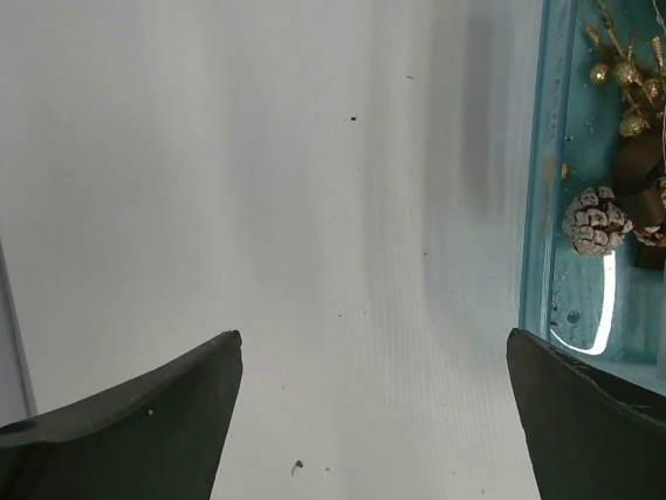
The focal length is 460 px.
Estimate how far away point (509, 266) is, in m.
0.302
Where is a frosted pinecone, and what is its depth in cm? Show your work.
Position in the image: (596, 224)
Endpoints: (577, 196), (612, 252)
Span in the image = √((612 - 577)² + (252 - 196)²) = 66 px
True span ≈ 3.9 cm
Distance from the camera = focal length × true span / span in the image = 460 × 3.9 / 66 = 27.2 cm
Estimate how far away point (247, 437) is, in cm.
31.9
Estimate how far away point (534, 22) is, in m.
0.281
